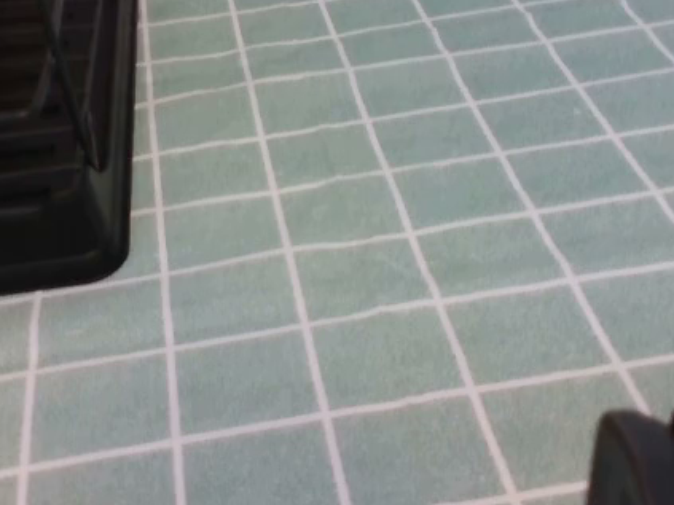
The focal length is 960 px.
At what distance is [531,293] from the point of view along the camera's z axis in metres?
0.296

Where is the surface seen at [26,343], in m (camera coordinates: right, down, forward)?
(-0.093, 0.027, 0.285)

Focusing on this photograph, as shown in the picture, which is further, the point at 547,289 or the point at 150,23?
the point at 150,23

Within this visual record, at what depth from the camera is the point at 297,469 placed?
9.99 inches

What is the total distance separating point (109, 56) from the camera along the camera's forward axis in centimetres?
35.9

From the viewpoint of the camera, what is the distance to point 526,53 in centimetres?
38.6

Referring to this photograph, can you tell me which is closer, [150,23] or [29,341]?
[29,341]

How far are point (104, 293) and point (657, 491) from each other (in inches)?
8.98

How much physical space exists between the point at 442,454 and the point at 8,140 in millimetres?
181

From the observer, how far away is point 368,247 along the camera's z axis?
1.021 feet

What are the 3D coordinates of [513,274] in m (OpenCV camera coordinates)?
(0.054, 0.007, 0.301)

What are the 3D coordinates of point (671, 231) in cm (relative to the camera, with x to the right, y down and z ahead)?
(10.5, -0.7, 31.3)

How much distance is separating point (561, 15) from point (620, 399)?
196 mm

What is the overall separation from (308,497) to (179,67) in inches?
8.04

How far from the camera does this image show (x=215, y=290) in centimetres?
29.9

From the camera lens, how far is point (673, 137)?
13.61 inches

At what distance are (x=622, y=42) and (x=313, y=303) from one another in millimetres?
182

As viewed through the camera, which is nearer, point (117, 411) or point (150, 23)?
point (117, 411)

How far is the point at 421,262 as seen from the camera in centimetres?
30.6

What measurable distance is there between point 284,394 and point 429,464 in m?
0.044

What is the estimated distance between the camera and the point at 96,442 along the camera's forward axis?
26.0 cm
